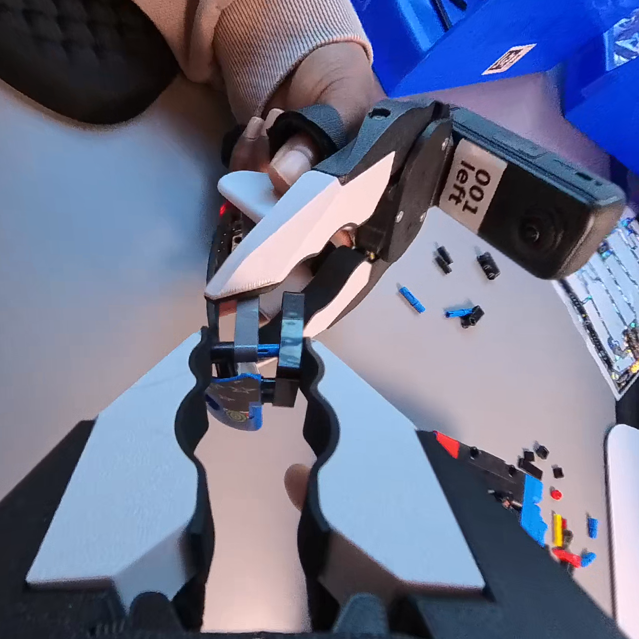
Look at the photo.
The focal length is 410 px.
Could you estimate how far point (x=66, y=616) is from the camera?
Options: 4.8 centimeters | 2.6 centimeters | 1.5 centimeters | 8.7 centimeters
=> 4.8 centimeters
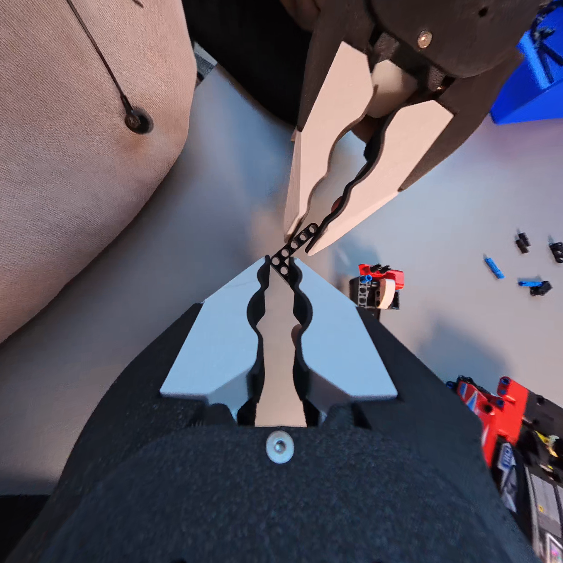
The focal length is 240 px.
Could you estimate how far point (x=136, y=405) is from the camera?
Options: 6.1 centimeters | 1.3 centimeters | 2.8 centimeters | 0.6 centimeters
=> 6.1 centimeters
